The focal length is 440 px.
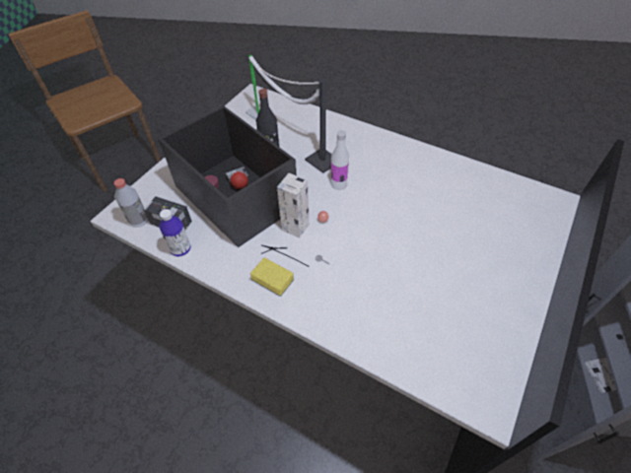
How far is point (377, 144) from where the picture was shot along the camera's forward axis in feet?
5.615

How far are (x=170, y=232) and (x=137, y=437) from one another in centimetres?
107.0

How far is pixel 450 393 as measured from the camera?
3.647 ft

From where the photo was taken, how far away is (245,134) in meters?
1.487

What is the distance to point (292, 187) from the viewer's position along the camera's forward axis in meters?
1.281

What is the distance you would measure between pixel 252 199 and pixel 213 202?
12.6cm

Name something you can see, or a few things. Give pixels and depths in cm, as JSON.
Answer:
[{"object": "box", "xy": [164, 204], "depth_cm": 141.9}, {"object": "bottle", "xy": [174, 235], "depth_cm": 130.3}]

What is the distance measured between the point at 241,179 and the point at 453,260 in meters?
0.756

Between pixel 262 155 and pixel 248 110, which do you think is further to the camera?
pixel 248 110

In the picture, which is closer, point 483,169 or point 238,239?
point 238,239

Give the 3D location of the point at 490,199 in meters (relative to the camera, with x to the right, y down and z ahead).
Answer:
(0.611, -0.129, 1.523)

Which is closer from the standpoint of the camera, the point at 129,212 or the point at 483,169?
the point at 129,212

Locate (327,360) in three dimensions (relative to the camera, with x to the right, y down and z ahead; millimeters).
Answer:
(58, 579, 2040)

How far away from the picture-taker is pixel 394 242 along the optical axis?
141.1 centimetres

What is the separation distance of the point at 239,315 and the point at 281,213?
0.982m

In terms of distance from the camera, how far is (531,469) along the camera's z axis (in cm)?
174.9

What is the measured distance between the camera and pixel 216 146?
1.588m

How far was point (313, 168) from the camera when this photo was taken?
1.633 m
